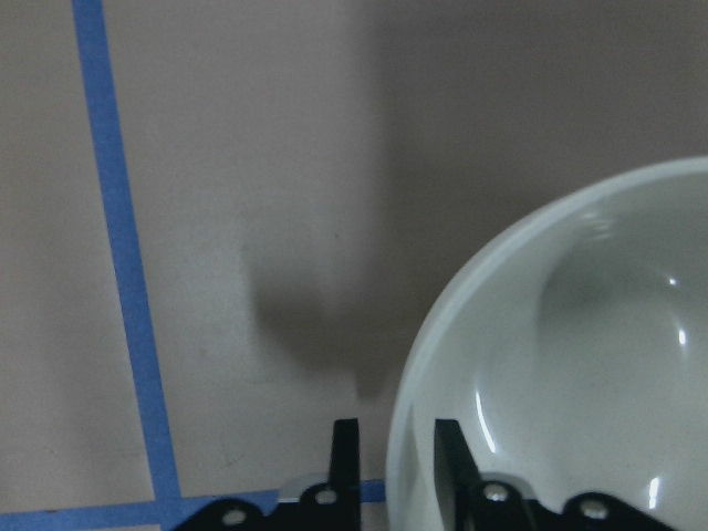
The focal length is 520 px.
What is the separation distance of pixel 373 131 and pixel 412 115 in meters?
0.015

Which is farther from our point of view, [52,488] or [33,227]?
[52,488]

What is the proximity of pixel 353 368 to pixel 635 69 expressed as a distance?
0.149m

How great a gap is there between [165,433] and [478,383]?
124mm

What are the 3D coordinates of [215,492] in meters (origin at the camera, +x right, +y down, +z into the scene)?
(-0.060, 0.093, 0.210)

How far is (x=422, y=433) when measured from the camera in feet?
0.590

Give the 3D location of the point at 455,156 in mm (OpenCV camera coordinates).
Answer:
(33, -39, 185)

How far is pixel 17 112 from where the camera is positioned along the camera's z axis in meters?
0.177

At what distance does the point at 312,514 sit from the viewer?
10.6 cm

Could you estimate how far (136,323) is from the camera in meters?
0.194

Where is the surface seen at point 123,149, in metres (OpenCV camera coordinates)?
(-0.084, -0.040, 0.181)

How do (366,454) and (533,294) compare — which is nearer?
(533,294)

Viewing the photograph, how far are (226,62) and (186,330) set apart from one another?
0.321ft

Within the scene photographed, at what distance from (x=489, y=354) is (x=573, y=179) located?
71 mm

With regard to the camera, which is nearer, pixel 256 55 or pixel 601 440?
pixel 256 55

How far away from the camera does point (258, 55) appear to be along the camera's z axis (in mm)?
176

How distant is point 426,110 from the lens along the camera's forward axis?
0.593ft

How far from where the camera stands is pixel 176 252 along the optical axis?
7.46 inches

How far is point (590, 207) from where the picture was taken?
0.182 meters

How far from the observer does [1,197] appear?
7.20 inches

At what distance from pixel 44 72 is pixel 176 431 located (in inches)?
5.47
